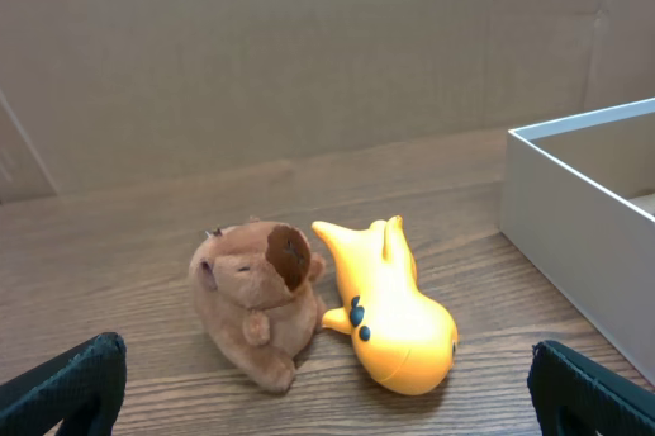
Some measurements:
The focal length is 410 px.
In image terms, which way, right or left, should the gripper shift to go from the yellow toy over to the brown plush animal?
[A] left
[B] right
A

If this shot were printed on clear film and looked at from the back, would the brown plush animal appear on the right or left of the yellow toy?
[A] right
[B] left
A

